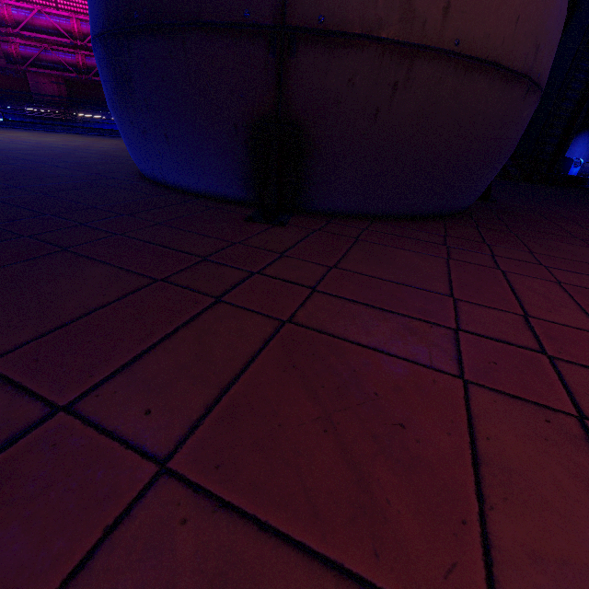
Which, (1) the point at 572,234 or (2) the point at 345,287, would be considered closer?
(2) the point at 345,287

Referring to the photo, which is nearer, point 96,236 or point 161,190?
point 96,236

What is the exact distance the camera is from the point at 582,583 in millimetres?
726

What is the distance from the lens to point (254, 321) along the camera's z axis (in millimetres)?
1570

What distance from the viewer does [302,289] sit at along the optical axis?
1947 mm

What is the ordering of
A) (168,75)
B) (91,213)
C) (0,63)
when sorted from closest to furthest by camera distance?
(91,213) → (168,75) → (0,63)

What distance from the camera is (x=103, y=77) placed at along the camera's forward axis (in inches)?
162

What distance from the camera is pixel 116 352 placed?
1265mm

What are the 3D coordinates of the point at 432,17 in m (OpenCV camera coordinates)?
(1.27, -2.55, 2.71)

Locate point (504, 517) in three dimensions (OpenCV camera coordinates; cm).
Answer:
(60, 64, 84)

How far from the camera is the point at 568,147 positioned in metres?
14.3

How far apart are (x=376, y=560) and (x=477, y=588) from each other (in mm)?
235

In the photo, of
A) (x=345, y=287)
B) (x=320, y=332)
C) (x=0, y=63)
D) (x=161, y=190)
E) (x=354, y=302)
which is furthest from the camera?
(x=0, y=63)

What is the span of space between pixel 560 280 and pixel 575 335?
1.09 metres

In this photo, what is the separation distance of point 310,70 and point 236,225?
165 centimetres

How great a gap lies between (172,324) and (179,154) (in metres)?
3.13

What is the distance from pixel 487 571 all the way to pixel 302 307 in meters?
1.26

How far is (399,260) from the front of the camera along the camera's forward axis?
2605 millimetres

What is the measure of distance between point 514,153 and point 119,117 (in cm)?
1711

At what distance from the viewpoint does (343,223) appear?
3.57 meters

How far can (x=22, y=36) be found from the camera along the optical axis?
90.6 ft

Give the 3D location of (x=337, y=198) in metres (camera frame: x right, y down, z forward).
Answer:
(0.53, -1.20, 3.67)
